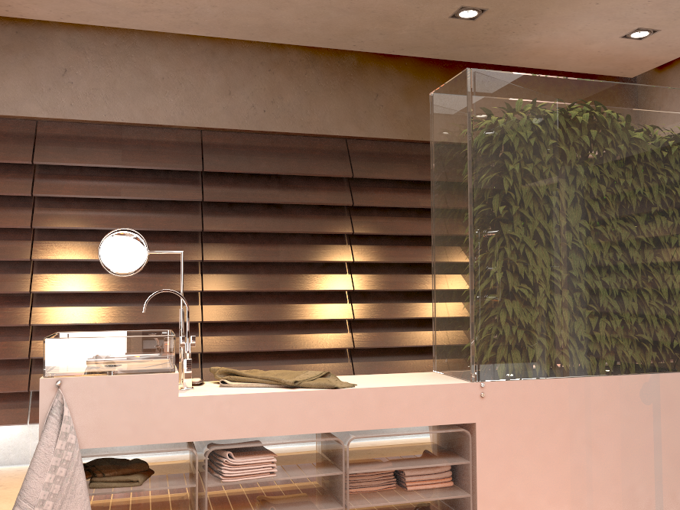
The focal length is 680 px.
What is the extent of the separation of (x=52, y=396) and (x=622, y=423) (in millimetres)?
2135

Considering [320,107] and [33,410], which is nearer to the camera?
[33,410]

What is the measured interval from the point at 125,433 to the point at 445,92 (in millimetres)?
1781

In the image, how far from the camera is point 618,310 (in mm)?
2740

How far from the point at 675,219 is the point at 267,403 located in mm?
1852

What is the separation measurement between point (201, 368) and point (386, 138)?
1983 mm

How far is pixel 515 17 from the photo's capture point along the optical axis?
12.6 ft

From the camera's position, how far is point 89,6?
3.68m

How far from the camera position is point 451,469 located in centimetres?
268

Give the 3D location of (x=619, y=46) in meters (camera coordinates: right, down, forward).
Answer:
(1.78, -1.33, 4.32)

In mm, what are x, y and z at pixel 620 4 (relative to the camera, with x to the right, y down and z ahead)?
(1529, -1362, 3693)

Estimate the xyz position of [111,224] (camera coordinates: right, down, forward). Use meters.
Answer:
(-1.38, -0.18, 4.09)

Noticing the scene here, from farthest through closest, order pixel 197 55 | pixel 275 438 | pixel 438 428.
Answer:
pixel 197 55
pixel 438 428
pixel 275 438

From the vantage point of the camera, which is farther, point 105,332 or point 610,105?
point 610,105

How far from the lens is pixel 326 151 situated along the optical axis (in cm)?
458

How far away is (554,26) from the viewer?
13.1 feet

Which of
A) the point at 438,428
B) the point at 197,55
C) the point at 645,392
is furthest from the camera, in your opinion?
the point at 197,55

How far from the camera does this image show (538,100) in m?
2.69

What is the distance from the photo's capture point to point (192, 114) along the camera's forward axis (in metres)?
4.32

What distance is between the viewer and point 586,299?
2.70 m

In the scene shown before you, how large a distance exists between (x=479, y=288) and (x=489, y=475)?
0.70 meters

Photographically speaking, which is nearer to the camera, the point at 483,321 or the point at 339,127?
the point at 483,321

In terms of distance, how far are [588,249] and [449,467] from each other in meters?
1.02
